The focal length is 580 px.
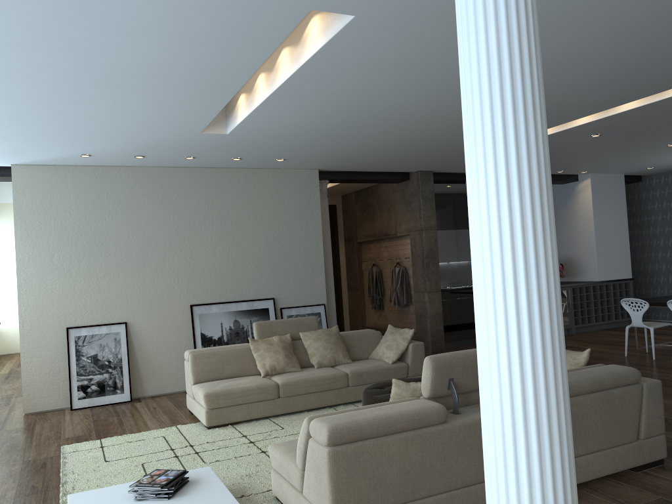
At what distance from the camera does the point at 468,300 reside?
12.5 metres

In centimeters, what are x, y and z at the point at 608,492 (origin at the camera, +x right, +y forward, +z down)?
(170, 364, 150)

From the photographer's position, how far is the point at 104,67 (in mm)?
4042

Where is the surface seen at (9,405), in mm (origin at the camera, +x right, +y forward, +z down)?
(-4232, 7544, 1986)

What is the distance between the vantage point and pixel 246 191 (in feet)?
26.9

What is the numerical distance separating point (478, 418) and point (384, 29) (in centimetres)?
245

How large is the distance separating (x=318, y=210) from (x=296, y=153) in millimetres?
1425

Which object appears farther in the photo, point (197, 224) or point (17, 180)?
point (197, 224)

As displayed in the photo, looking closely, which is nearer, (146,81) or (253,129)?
(146,81)

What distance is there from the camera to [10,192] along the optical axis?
13.5 metres

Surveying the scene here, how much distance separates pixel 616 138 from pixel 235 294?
5552 mm

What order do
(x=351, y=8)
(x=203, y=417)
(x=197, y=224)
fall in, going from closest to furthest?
(x=351, y=8), (x=203, y=417), (x=197, y=224)

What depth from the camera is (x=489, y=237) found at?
1.12 metres

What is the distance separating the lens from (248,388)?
5824 mm

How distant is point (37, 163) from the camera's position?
701 cm

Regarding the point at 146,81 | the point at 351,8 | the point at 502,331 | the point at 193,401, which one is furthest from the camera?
the point at 193,401

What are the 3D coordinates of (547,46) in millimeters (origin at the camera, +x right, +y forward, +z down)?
(1517, 4170, -1474)

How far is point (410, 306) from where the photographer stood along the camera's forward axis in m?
10.1

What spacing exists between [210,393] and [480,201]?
4.99 meters

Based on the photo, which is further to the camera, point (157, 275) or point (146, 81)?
point (157, 275)

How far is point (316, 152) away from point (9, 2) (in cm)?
466

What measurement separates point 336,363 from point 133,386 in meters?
2.75

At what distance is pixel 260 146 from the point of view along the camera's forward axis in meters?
6.86
